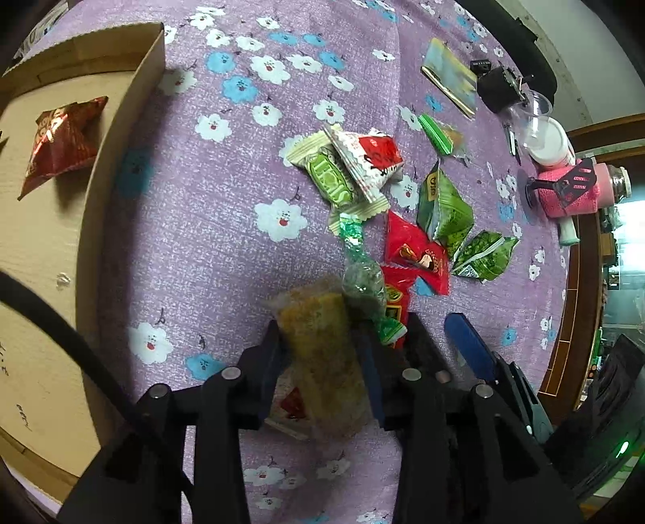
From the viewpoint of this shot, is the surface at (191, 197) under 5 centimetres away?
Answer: no
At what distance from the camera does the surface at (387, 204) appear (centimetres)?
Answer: around 12.0 centimetres
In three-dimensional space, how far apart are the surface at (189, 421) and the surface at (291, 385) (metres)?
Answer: around 0.063 metres
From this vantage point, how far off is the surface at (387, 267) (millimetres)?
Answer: around 137 millimetres
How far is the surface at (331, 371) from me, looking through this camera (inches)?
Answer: around 4.6 inches
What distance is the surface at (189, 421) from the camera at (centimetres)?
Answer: around 6.5 centimetres
